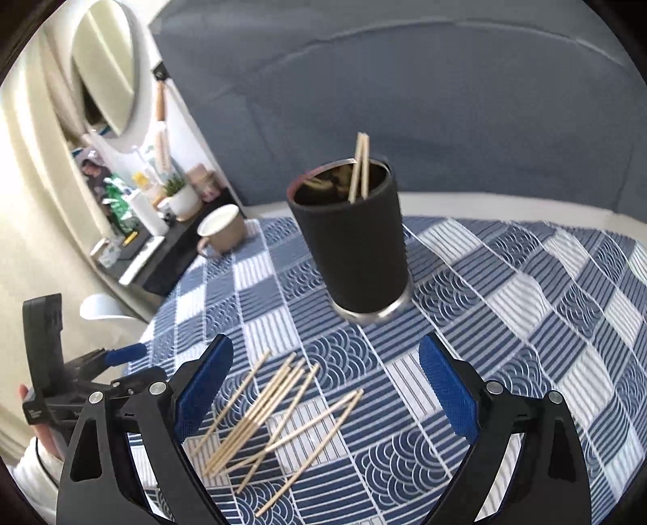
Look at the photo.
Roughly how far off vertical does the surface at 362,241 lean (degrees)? 1 degree
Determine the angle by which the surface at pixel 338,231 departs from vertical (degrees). 3 degrees
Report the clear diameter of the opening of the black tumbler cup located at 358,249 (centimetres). 10 cm
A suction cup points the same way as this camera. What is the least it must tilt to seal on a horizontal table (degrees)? 48 degrees
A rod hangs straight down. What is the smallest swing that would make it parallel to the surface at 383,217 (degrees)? 1 degree
